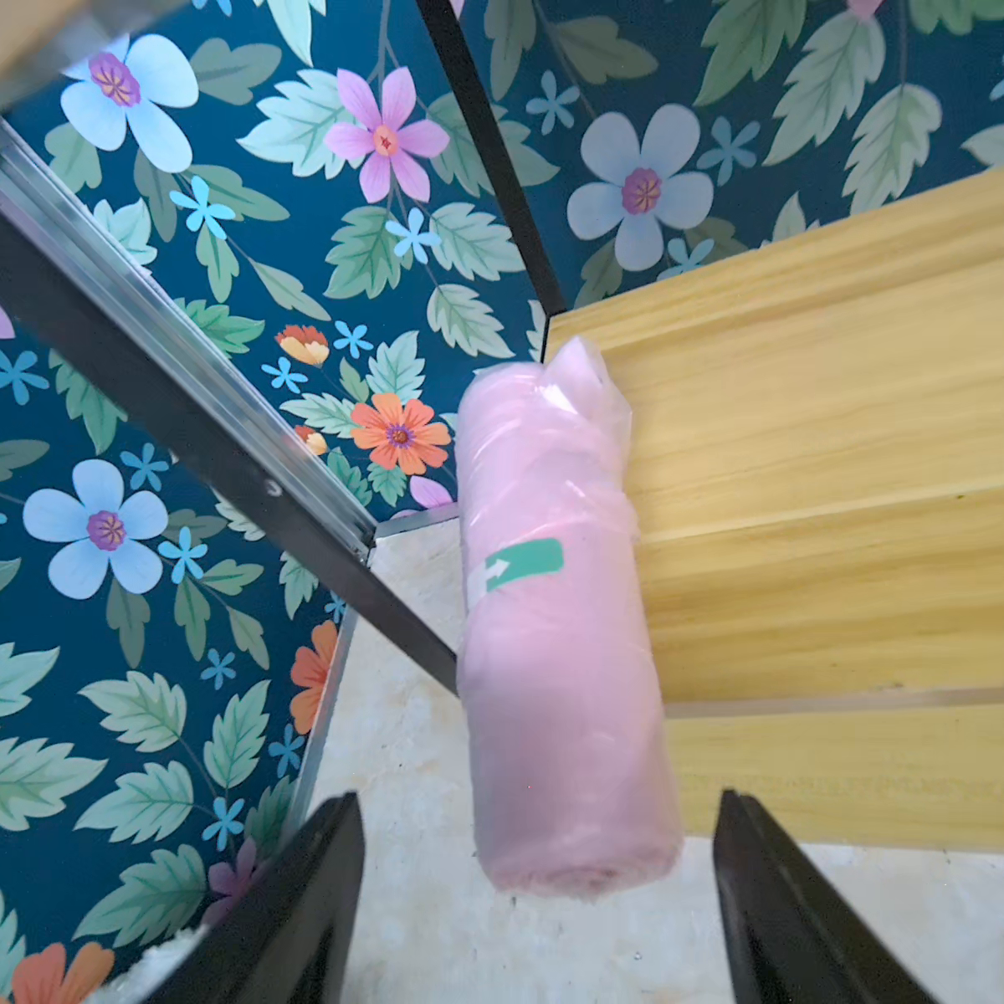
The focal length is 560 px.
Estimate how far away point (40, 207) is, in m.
0.351
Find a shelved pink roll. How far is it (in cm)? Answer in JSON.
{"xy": [576, 803], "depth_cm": 10.7}
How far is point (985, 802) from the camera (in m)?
0.247
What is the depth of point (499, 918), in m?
0.304
